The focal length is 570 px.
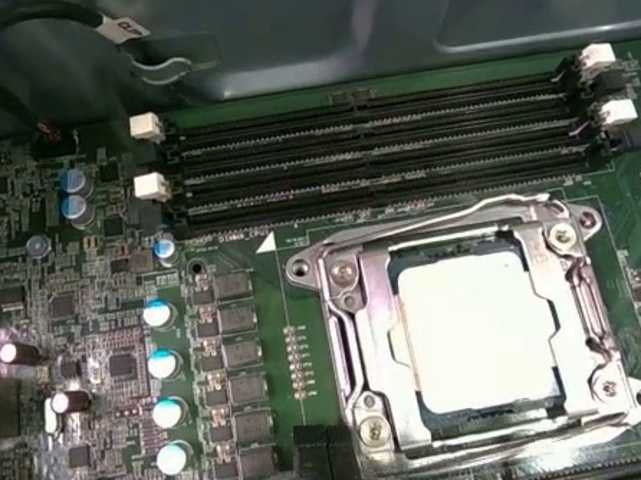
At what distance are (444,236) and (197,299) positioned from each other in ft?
0.258

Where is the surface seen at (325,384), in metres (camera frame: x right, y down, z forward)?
(0.001, 0.043, 0.172)

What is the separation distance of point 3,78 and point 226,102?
70 mm

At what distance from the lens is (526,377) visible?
0.168 m

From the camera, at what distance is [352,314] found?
173 millimetres

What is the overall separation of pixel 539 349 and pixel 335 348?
2.33 inches

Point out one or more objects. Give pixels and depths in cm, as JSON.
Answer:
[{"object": "cpu", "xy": [475, 321], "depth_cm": 17.0}, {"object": "motherboard", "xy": [92, 364], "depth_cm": 17.0}]

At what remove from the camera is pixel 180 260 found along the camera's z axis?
180 mm

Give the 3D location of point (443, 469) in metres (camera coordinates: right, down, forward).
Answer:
(0.035, 0.065, 0.166)

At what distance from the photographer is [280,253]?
18.2cm

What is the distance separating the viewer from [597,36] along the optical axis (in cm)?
20.2

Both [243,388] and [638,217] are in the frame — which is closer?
[243,388]

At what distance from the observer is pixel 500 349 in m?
0.169

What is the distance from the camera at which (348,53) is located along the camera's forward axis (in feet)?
0.614

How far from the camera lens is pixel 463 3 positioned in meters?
0.172

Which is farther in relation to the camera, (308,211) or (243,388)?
(308,211)

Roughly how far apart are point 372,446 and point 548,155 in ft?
0.356
